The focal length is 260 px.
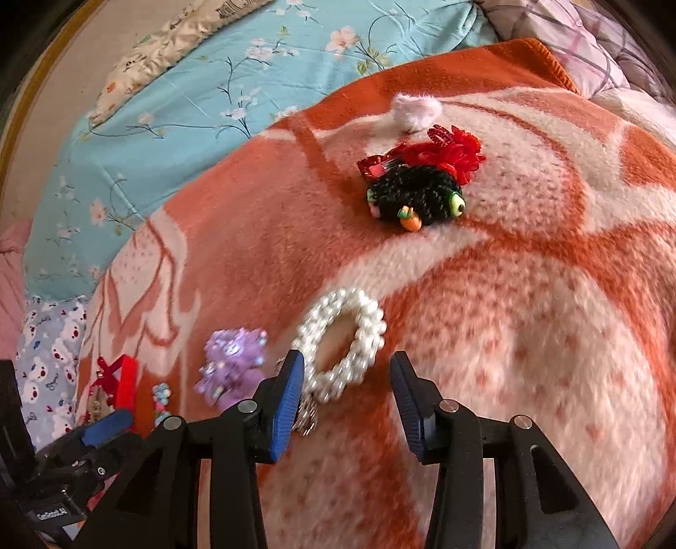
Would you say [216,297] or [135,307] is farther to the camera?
[135,307]

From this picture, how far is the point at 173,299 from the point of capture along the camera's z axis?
0.325 metres

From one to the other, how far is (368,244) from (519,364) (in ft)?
0.390

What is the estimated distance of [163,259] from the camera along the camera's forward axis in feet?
1.215

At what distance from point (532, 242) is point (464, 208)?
0.168ft

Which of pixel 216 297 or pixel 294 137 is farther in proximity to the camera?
pixel 294 137

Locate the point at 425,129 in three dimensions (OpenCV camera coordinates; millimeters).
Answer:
(83, -162, 218)

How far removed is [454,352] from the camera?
0.114 m

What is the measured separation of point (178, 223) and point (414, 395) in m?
0.430

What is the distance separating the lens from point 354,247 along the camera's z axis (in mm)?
177

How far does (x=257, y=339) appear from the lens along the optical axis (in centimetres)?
17.5

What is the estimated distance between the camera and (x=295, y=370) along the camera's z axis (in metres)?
0.106

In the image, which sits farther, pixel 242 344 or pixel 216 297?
pixel 216 297

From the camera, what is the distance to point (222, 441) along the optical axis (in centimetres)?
6.1

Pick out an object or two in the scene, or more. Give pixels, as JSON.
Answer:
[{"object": "pearl bracelet", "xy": [342, 342]}, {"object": "purple flower bracelet", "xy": [235, 363]}]

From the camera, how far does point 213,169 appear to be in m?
0.353

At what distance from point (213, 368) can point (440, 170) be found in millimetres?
206

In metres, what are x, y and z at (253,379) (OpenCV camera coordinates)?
(-0.056, 0.056, 0.151)
